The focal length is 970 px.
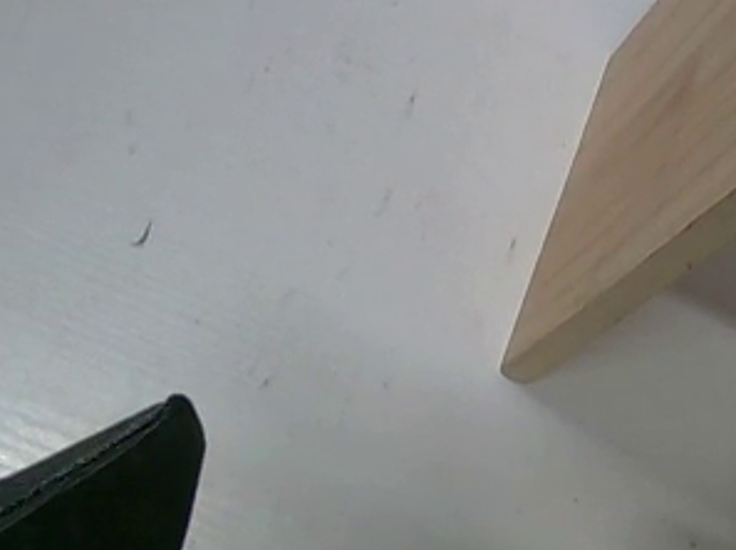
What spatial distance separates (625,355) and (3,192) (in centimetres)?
28.0

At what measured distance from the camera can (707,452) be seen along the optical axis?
1.461 feet

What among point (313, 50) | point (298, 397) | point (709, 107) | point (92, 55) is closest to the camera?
point (709, 107)

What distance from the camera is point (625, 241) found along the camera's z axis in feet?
1.128

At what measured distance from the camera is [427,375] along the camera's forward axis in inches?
16.76

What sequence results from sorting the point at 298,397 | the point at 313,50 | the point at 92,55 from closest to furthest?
the point at 298,397
the point at 92,55
the point at 313,50

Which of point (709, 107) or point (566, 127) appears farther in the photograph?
point (566, 127)

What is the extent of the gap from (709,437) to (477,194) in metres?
0.163

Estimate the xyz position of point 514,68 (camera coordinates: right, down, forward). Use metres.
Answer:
(0.076, -0.107, 0.501)

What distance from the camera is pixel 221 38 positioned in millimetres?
463

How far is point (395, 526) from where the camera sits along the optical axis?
0.397 metres

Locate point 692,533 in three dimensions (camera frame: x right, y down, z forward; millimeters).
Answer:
(150, 120, 428)

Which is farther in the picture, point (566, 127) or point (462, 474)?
point (566, 127)

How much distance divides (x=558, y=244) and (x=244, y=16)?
18.2cm

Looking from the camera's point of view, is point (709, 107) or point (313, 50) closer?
point (709, 107)

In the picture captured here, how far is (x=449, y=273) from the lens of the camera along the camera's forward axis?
0.447 meters

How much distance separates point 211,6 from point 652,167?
0.226 meters

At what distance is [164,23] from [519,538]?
27.8 centimetres

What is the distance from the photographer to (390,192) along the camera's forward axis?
1.494 feet

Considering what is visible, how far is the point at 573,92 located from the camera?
0.506 metres

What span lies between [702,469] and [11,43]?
361 mm

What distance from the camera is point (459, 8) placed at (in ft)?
1.661

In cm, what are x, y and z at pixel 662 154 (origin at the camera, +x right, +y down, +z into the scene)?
(10.9, -4.5, 35.0)
